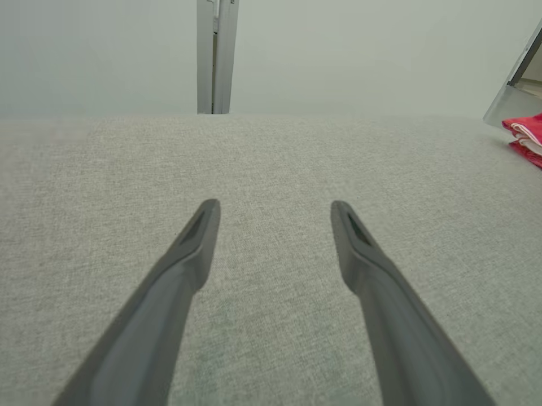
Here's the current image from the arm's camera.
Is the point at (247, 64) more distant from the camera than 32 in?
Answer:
nope
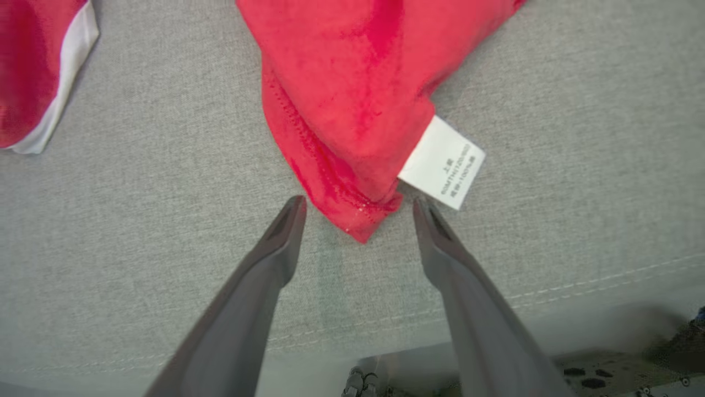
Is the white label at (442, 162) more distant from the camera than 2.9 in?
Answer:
yep
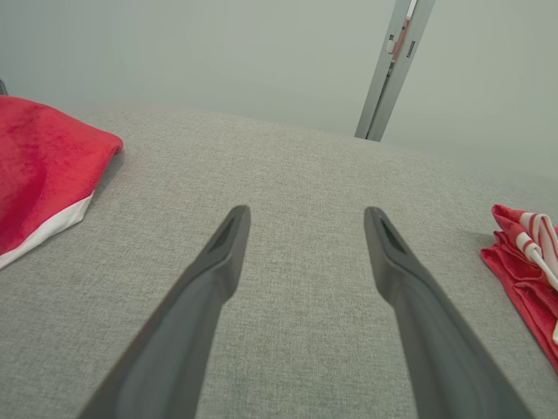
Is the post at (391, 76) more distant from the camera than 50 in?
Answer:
nope
